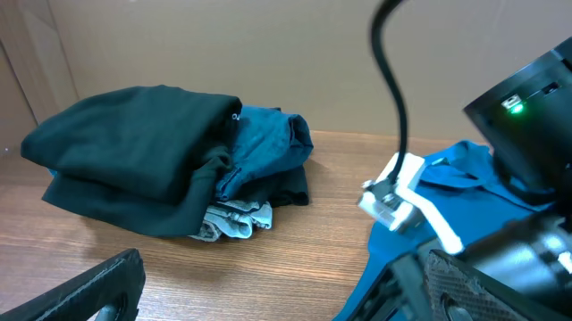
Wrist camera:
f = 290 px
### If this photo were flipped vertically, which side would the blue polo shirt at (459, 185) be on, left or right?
right

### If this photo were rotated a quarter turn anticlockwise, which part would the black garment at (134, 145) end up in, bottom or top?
bottom

